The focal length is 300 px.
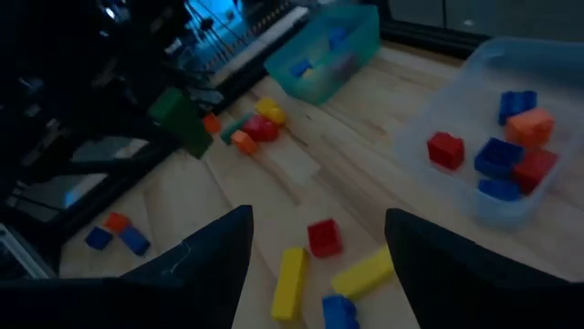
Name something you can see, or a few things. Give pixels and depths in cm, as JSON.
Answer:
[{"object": "red cube", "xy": [324, 237], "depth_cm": 32.2}]

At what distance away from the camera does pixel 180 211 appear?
1.607 ft

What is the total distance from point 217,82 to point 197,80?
0.058m

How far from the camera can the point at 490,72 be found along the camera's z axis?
1.164 feet

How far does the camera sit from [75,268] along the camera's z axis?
0.522 meters

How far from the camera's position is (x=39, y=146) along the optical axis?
0.206 meters

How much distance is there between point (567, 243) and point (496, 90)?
0.197m

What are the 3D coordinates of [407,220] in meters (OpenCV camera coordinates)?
(0.034, 0.017, 0.090)

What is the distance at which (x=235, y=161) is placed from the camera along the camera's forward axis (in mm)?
505

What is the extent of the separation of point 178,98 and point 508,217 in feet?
0.895

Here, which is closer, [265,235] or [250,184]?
[265,235]

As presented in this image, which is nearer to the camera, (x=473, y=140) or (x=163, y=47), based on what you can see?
(x=163, y=47)

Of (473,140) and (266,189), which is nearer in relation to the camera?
(473,140)

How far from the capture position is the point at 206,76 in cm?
76.2

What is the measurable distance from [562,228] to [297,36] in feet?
1.555

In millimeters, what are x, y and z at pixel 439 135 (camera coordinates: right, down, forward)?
(156, -33, 319)

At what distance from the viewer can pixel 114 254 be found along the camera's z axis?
498 millimetres

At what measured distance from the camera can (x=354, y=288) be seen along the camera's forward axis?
28.2 cm
